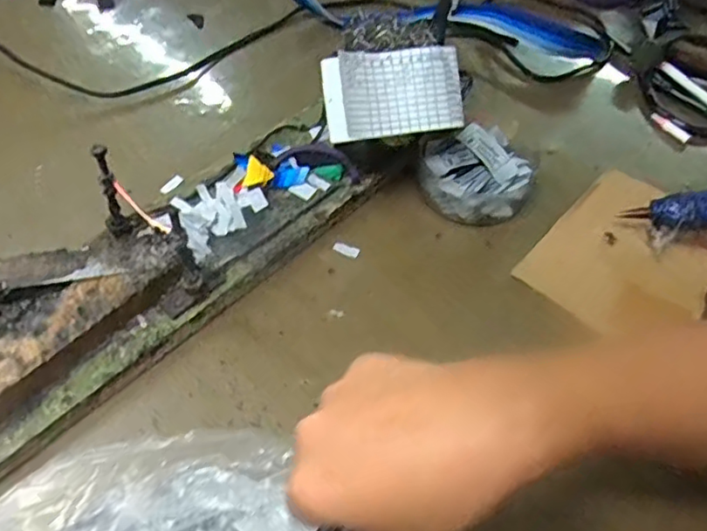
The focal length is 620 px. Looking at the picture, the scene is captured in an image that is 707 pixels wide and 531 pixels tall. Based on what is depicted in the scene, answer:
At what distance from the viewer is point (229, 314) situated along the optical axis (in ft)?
1.45

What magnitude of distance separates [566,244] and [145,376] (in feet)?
1.10

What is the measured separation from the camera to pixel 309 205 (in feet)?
1.63

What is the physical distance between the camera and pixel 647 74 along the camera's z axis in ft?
2.15

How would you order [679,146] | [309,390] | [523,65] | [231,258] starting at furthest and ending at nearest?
[523,65] > [679,146] > [231,258] > [309,390]

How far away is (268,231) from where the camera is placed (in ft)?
1.56

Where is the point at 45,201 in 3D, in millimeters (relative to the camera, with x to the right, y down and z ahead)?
(-251, -52, 503)

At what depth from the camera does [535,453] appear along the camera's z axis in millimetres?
221

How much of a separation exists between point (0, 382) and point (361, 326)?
0.758 ft

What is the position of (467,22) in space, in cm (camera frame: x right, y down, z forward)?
(12.3, -26.3, 67.6)

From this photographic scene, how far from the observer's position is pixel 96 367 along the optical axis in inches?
15.48

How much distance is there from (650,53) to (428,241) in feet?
1.16

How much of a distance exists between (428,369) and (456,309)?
0.23 m

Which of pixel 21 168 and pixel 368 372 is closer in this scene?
pixel 368 372

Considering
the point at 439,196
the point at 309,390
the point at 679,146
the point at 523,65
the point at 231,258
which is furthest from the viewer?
the point at 523,65

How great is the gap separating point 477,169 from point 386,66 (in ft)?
0.39

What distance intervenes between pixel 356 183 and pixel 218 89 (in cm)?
20.1

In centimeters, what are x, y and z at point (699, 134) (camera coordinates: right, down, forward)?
(33.0, -12.5, 60.3)

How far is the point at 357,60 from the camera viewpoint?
450 mm

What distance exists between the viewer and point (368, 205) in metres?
0.51

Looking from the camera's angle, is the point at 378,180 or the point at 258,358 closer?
the point at 258,358

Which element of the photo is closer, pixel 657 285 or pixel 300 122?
pixel 657 285

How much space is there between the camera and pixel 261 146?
0.53 metres
